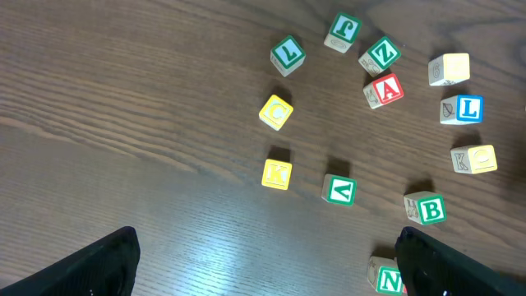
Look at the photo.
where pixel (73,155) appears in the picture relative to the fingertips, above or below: Above.
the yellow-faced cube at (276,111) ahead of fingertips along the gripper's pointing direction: 0.221 m.
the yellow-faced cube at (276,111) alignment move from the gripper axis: 0.013 m right; 0.024 m down.
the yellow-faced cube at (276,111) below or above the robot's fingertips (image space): Above.
